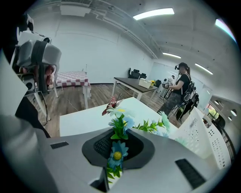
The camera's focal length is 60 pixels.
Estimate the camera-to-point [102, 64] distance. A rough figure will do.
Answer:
235 centimeters
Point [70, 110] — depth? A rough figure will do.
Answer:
107 centimeters
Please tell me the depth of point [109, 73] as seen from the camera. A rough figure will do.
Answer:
279 centimeters
